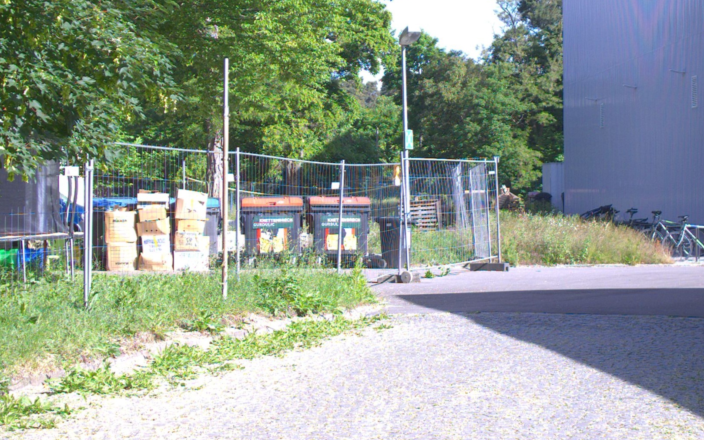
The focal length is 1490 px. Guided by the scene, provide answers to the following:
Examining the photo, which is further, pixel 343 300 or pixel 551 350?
pixel 343 300

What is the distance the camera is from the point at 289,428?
30.9 feet

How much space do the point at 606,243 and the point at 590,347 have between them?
55.7 feet

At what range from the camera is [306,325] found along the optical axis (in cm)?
1678

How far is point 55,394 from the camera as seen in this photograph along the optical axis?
1131 cm

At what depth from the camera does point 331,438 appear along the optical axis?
29.7ft

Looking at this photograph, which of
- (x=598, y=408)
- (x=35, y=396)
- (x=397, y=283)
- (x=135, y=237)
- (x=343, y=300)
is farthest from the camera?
(x=135, y=237)

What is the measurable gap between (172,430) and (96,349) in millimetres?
3624

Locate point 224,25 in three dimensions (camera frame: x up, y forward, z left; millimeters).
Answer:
(4218, 32444, 2773)

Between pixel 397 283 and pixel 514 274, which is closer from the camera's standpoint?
pixel 397 283

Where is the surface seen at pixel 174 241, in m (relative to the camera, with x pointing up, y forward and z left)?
(-0.42, 29.00, 3.46)

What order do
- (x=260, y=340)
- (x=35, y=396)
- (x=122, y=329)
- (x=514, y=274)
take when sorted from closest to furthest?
(x=35, y=396) → (x=122, y=329) → (x=260, y=340) → (x=514, y=274)

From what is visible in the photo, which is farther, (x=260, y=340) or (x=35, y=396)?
(x=260, y=340)

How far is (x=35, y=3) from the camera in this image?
466 inches

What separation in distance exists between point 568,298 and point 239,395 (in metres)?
9.76

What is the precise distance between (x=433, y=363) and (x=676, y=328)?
4180 millimetres

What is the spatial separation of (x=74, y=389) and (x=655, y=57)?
54.7 m

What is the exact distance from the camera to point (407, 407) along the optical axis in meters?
10.4

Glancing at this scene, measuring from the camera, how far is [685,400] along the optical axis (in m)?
10.8

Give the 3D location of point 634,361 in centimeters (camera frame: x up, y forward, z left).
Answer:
(-123, 1315, -249)

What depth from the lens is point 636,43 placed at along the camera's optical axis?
219ft

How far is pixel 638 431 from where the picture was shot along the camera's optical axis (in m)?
9.50

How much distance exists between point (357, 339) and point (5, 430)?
238 inches
